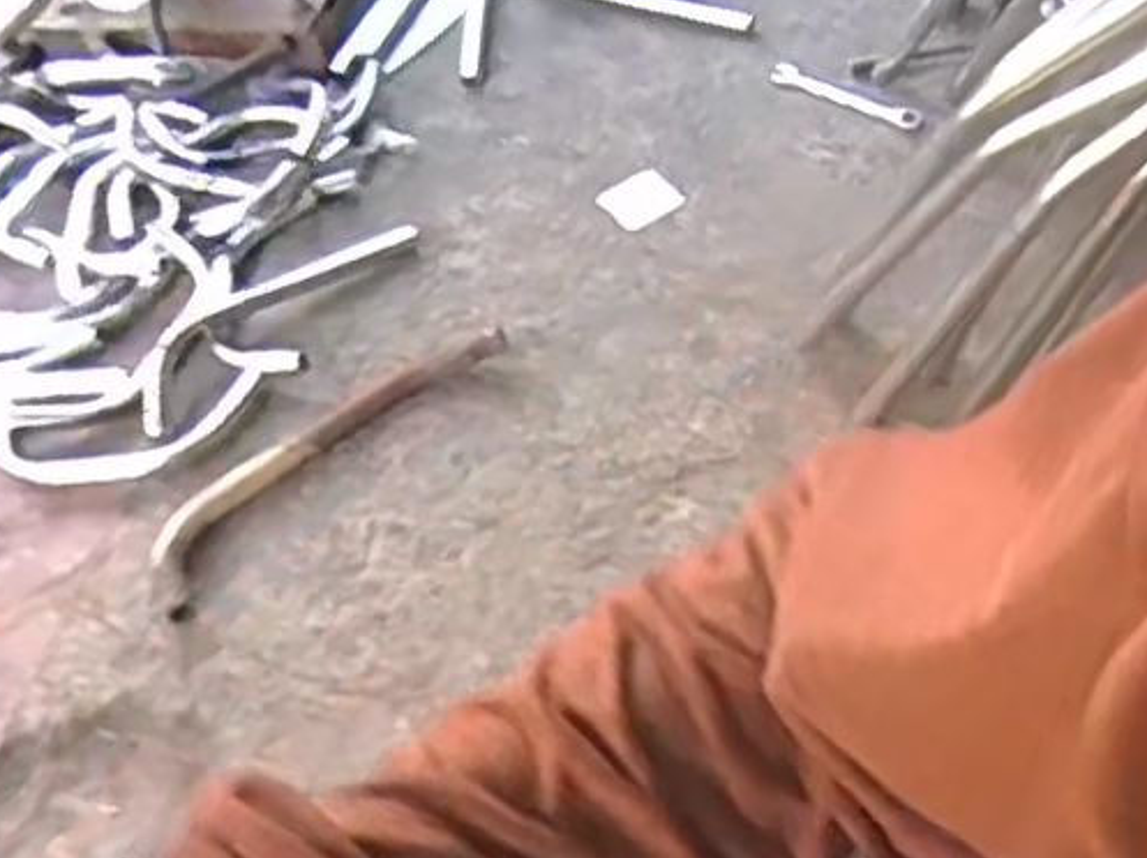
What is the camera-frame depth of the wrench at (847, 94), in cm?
141.4
